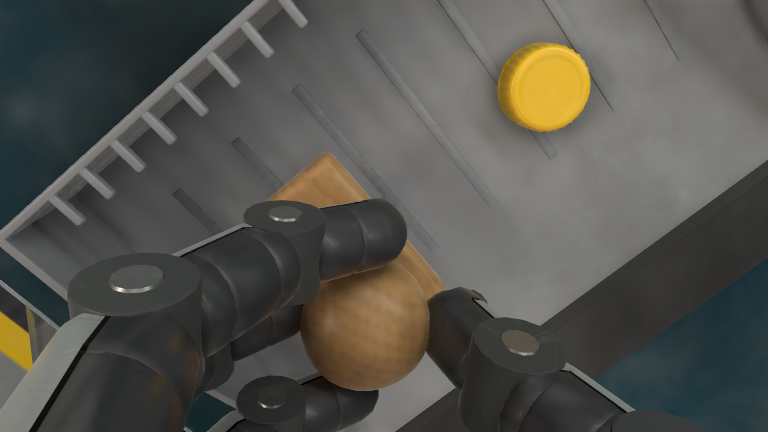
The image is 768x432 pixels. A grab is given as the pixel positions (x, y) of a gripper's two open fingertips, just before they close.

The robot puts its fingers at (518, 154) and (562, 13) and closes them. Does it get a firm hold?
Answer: Yes

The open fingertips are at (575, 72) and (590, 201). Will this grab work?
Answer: No

